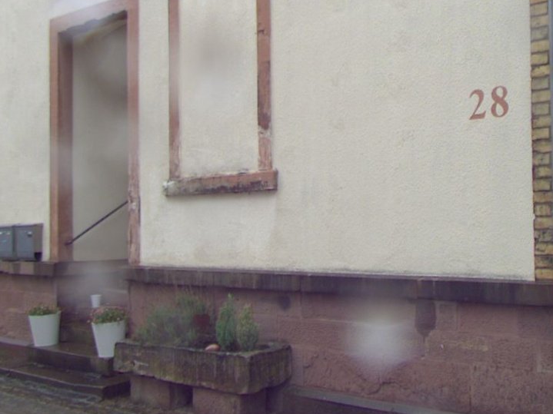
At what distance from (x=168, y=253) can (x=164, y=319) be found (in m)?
0.98

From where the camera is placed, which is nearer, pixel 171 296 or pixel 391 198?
pixel 391 198

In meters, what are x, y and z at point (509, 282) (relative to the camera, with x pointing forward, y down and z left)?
(5.04, 0.48, -1.54)

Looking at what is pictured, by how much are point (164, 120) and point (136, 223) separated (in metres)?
1.07

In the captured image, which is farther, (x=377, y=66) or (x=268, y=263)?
(x=268, y=263)

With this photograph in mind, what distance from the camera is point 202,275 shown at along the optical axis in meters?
7.01

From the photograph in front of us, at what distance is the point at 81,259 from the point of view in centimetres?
893

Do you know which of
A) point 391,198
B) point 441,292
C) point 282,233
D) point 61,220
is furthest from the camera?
point 61,220

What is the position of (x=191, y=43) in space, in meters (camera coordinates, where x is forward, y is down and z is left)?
(7.32, -1.51, 0.80)

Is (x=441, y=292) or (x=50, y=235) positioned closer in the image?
(x=441, y=292)

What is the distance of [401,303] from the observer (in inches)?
223

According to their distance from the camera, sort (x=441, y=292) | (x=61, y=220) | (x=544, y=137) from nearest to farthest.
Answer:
(x=544, y=137) → (x=441, y=292) → (x=61, y=220)

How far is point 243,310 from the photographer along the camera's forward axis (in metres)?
6.40

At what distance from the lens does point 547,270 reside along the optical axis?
492 cm

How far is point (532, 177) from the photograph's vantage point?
506cm

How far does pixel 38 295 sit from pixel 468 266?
18.3 feet

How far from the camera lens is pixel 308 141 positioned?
636cm

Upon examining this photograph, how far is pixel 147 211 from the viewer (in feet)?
25.4

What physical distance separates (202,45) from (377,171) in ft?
7.60

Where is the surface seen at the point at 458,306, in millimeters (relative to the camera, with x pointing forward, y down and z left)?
(5373, 672, -1285)

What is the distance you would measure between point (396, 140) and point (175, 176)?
248cm

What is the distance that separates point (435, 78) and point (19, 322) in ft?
20.0

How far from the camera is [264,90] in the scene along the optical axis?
6627 millimetres
